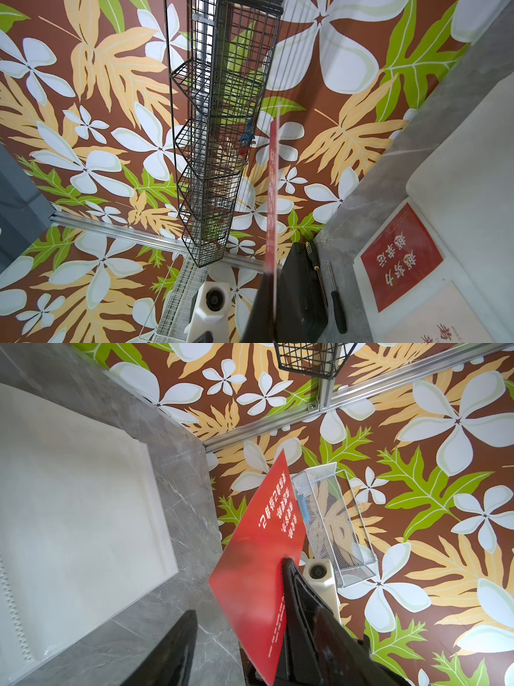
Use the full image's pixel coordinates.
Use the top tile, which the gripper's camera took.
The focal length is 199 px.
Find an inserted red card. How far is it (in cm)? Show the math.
Pixel: (402, 257)
Opposite edges: (377, 237), (415, 285)
Span in pixels = √((415 − 377)² + (285 − 237)²) = 61 px
Real span ≈ 9.2 cm
Distance from the camera = focal length × real span / span in pixels = 199 × 9.2 / 61 = 30.0 cm
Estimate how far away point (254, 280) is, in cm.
83.7
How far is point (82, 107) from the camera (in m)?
0.448
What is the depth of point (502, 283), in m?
0.188
